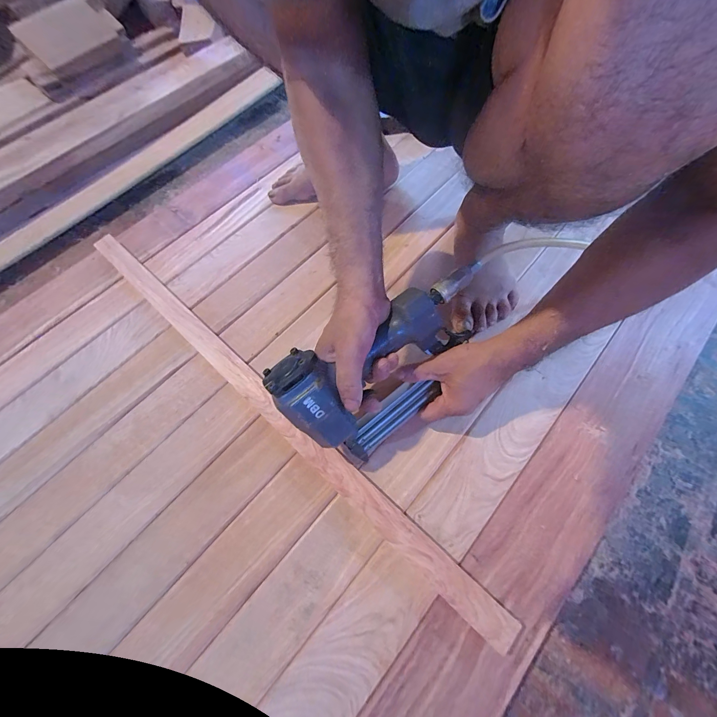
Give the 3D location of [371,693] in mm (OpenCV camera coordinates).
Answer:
(13, 339, 308)

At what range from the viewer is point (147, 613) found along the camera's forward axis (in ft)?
1.141

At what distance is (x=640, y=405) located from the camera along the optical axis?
16.18 inches

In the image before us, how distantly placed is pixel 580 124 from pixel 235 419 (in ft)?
1.478

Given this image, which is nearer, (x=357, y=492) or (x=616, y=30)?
(x=616, y=30)

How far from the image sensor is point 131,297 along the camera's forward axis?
0.534 meters

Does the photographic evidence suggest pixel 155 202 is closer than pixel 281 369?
No

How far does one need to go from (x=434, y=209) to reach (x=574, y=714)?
70.7cm

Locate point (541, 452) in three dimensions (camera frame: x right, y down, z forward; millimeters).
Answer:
(236, 121, 394)

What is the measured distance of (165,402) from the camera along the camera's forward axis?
450 millimetres

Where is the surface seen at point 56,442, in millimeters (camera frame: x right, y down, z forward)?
(-427, 119, 431)

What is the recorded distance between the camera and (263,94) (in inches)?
31.58

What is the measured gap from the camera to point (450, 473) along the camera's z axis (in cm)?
39.1

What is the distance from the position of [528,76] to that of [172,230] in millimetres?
646

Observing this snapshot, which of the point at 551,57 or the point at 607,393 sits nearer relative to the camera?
the point at 551,57

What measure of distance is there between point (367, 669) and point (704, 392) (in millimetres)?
574

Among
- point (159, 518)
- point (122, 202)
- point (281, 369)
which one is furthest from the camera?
point (122, 202)

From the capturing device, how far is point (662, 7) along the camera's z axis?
11.4cm

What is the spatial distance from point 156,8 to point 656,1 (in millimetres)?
1712

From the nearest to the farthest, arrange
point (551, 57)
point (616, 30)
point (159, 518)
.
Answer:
point (616, 30), point (551, 57), point (159, 518)

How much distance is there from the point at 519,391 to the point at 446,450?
0.135 meters

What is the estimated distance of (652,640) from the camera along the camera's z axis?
33.3 cm

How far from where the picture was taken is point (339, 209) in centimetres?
30.7
